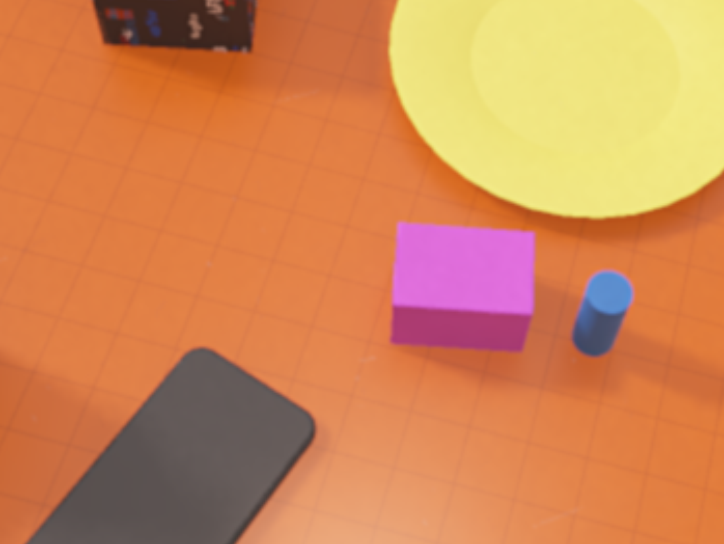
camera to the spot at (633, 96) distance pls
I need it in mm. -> 707 millimeters
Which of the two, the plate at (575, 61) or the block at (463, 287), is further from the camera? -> the plate
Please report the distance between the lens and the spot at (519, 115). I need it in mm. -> 701 millimeters
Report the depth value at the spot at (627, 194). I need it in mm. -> 670 millimeters
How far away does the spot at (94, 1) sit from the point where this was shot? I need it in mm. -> 689 millimeters
